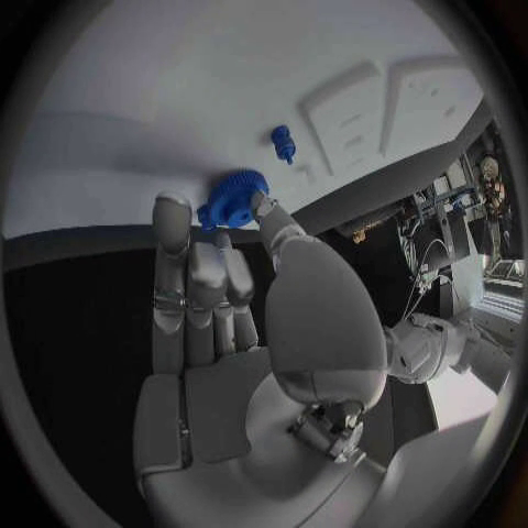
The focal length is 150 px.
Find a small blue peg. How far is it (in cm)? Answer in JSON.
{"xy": [284, 142], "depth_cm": 8.2}
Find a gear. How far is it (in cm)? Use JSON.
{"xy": [229, 200], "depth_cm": 12.3}
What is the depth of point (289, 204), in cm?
21.3
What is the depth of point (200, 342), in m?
0.082
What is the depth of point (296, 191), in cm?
18.1
